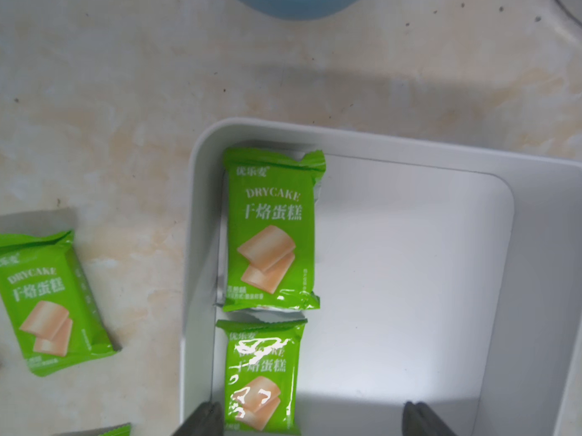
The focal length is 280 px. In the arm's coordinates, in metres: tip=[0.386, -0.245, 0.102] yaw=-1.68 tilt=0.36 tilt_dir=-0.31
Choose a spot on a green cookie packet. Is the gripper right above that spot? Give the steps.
Green cookie packet: at (263, 350)
Spot straight below the gripper: (293, 329)
Gap right in the picture ≈ -0.017 m
Gap up in the picture ≈ -0.010 m
Picture right, in the arm's axes = (cos(yaw), sin(yaw)) = (cos(-1.68), sin(-1.68)) = (-0.109, -0.994)
Picture up, in the arm's axes = (-sin(yaw), cos(yaw)) = (0.994, -0.109)
Move = gap right × picture right + gap up × picture up = -0.017 × (-0.109, -0.994) + (-0.010) × (0.994, -0.109) = (-0.008, 0.018) m
Target = tip + move = (0.386, -0.245) + (-0.008, 0.018) = (0.378, -0.227) m
Length of the move = √((-0.008)² + 0.018²) = 0.01970 m
Lined up (within 0.02 m)? 0.01970 < 0.02, so yes
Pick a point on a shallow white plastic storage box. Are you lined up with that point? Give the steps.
Shallow white plastic storage box: at (460, 234)
Spot straight below the gripper: (293, 329)
Gap right in the picture ≈ 0.105 m
Gap up in the picture ≈ 0.048 m
Picture right, in the arm's axes = (cos(yaw), sin(yaw)) = (cos(-1.68), sin(-1.68)) = (-0.109, -0.994)
Picture up, in the arm's axes = (-sin(yaw), cos(yaw)) = (0.994, -0.109)
Move = gap right × picture right + gap up × picture up = 0.105 × (-0.109, -0.994) + 0.048 × (0.994, -0.109) = (0.036, -0.110) m
Target = tip + move = (0.386, -0.245) + (0.036, -0.110) = (0.422, -0.355) m
Length of the move = √(0.036² + (-0.110)²) = 0.116 m
Lined up (within 0.02 m)? 0.116 ≥ 0.02, so no
